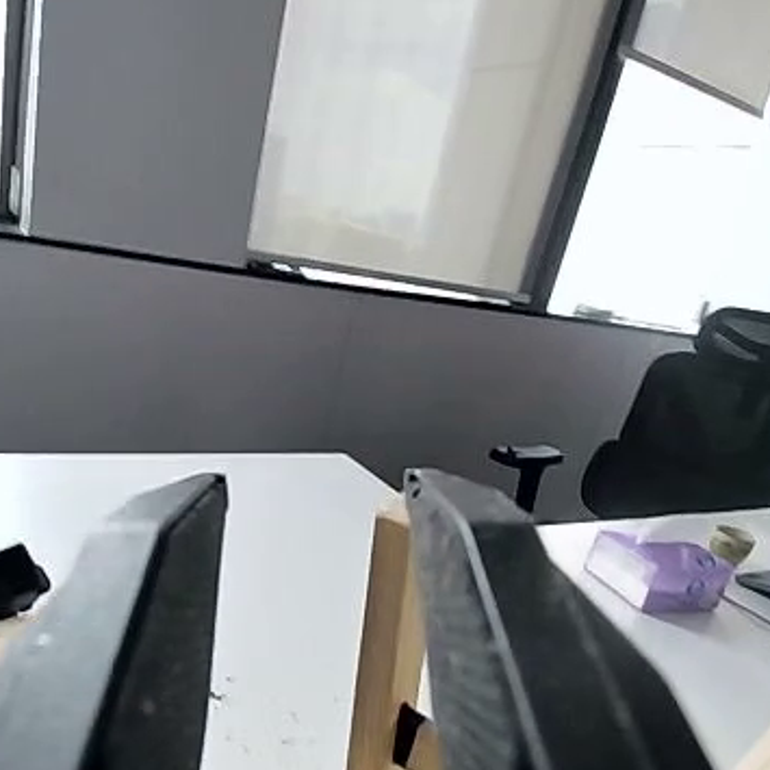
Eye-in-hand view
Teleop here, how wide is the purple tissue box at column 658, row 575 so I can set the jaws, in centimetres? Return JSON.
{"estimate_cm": 8.1}

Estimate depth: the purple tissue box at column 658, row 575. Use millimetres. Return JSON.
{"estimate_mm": 731}

